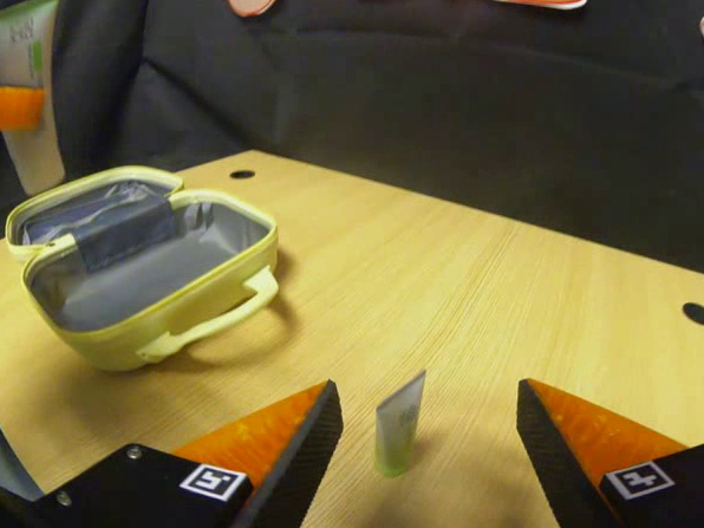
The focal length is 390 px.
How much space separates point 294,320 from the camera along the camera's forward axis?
1.276 ft

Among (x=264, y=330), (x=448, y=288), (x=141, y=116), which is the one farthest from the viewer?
(x=141, y=116)

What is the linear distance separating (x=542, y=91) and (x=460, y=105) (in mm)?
132

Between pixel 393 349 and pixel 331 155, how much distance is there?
506 mm

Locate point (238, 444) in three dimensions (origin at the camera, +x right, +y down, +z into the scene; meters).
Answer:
(-0.040, 0.066, 0.107)

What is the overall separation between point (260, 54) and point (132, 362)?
2.282ft

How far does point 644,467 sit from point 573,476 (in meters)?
0.020

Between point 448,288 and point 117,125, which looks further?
point 117,125

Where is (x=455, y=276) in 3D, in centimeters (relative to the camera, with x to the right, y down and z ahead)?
(12.4, 1.9, 45.0)

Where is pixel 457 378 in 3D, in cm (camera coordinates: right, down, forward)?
(8.9, 11.8, 31.7)

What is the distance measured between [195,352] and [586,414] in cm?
33.4

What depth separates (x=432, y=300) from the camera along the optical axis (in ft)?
1.358

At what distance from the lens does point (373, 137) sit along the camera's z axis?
0.641 metres

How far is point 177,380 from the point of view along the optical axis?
0.311 metres

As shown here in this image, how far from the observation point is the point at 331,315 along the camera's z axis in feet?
1.298

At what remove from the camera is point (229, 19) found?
659 millimetres

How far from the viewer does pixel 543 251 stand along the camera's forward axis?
1.622 ft

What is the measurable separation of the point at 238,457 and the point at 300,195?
0.588 m

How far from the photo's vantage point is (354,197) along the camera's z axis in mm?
644

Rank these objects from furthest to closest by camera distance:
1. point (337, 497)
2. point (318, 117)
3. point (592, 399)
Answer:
point (318, 117)
point (592, 399)
point (337, 497)

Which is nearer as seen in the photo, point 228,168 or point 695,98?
point 695,98

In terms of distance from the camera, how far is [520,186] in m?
0.535

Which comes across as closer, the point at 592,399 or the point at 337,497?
the point at 337,497
